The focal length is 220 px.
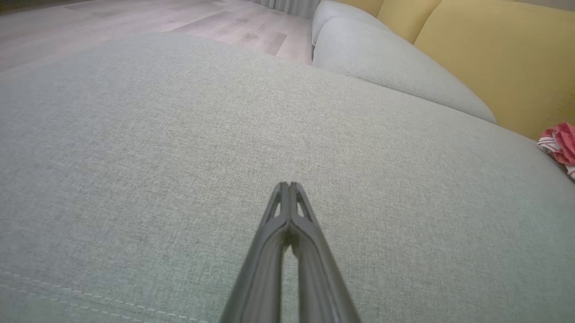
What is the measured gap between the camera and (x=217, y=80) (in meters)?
0.281

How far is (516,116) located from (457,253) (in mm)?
778

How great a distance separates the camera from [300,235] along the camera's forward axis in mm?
75

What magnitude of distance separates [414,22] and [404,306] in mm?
1871

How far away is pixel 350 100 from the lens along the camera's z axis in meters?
0.322

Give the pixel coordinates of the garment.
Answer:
(559, 143)

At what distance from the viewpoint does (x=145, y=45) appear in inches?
13.00

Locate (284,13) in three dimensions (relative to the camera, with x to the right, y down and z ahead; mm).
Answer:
(-48, -2181, 2979)

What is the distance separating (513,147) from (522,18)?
0.756m

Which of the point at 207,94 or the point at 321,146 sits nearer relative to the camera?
the point at 321,146

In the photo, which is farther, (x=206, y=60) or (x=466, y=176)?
(x=206, y=60)

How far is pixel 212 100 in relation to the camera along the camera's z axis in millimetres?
245

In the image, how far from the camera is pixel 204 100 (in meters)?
0.243

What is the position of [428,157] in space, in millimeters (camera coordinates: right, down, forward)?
(170, -17, 262)

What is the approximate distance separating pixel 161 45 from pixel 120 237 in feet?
1.083

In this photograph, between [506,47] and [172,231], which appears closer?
[172,231]

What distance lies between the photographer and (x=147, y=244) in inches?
5.58

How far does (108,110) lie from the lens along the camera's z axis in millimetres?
203
